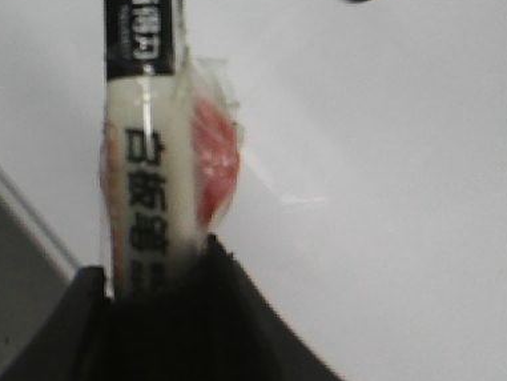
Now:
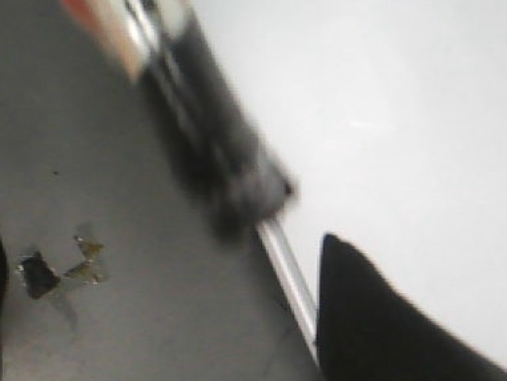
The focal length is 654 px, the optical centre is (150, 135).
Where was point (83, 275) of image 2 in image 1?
out of view
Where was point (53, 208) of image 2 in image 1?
hidden
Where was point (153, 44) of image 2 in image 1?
moved
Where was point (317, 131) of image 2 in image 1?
hidden
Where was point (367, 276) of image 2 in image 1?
on the gripper
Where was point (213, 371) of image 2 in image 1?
out of view
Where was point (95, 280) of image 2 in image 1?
out of view
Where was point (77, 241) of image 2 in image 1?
out of view
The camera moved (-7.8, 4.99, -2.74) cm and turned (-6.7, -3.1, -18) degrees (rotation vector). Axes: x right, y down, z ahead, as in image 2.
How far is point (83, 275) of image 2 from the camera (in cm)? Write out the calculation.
Match in image 1: out of view, so can't triangulate
Depth ≈ 104.5 cm
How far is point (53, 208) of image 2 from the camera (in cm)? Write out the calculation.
Match in image 1: hidden, so can't triangulate
Depth ≈ 105.3 cm
